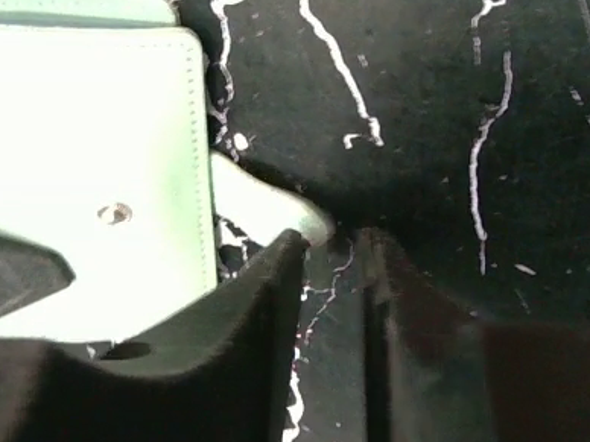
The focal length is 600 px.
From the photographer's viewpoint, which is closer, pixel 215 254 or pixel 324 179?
pixel 324 179

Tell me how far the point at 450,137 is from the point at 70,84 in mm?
93

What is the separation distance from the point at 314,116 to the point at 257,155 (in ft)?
0.08

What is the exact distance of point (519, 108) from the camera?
110mm

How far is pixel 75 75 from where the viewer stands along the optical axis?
14.8 cm

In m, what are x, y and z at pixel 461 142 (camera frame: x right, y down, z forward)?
(0.035, -0.017, 0.122)

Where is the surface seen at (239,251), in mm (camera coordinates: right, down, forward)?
(-16, 9, 186)

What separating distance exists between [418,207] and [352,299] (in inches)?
1.70

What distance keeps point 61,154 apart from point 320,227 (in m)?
0.07

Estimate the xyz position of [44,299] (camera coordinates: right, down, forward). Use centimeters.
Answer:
(-7.6, 2.4, 19.4)

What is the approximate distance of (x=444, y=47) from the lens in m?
0.11

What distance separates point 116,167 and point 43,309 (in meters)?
0.06

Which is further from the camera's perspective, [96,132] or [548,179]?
[96,132]

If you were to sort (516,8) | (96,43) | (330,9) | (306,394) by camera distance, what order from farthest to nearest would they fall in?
(306,394) → (96,43) → (330,9) → (516,8)

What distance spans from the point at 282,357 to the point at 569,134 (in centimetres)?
7.2

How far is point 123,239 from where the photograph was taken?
179mm

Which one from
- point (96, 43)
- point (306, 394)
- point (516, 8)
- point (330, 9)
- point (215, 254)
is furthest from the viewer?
point (306, 394)

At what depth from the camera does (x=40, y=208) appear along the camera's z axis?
0.17 meters

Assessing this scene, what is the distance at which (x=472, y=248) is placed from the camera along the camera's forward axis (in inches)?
5.34

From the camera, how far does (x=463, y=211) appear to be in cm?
13.2

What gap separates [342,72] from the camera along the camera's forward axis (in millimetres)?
130

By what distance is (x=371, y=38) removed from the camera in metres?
0.12

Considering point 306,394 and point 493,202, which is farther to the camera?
point 306,394
